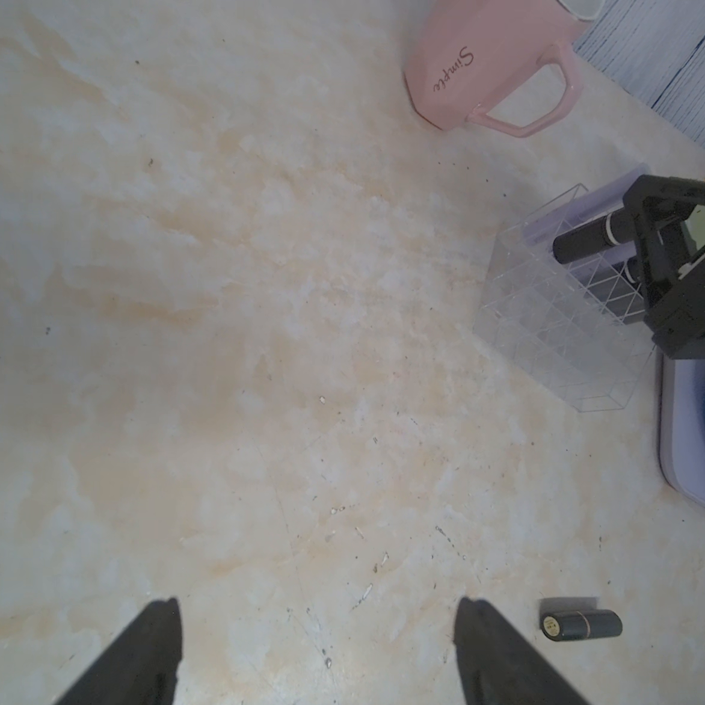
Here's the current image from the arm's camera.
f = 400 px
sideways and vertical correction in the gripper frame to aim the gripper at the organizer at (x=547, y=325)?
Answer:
Go 216mm to the right and 32mm down.
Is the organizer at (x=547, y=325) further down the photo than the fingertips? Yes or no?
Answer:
No.
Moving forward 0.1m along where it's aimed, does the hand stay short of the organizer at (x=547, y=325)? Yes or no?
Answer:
Yes.
